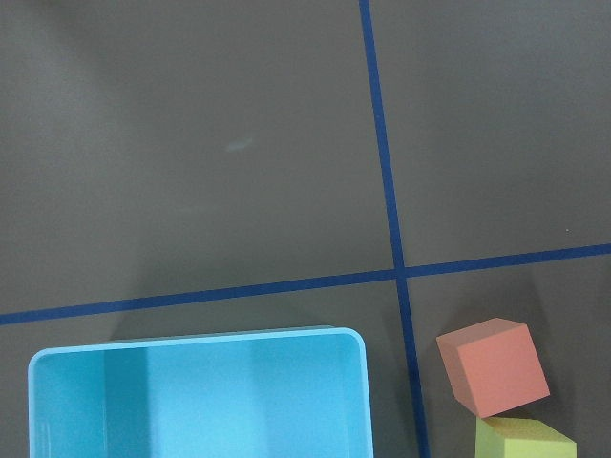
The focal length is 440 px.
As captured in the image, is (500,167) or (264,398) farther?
(500,167)

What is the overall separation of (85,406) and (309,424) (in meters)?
0.197

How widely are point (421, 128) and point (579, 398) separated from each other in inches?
11.82

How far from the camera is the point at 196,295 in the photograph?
16.65 inches

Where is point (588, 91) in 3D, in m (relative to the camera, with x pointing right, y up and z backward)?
(0.287, 0.142, -0.447)

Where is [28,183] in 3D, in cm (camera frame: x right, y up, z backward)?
(-27.0, 4.6, -43.0)

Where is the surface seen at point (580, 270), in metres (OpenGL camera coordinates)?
(0.268, -0.039, -0.431)

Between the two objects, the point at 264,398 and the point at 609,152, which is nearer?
the point at 264,398

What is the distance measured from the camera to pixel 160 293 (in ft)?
1.385

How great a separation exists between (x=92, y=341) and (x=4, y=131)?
22.4 centimetres

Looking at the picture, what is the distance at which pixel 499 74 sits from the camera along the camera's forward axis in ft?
1.467

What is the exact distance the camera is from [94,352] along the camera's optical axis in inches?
15.62

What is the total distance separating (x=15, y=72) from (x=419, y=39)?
0.406 meters

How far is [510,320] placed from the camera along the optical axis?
425 millimetres

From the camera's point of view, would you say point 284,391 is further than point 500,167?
No

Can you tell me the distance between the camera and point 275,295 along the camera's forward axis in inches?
16.68

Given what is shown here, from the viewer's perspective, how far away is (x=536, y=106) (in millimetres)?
445

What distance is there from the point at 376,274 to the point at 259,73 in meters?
0.230

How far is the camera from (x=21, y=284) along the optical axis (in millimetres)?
421

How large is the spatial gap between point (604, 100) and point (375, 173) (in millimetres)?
246

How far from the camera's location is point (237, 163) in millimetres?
435
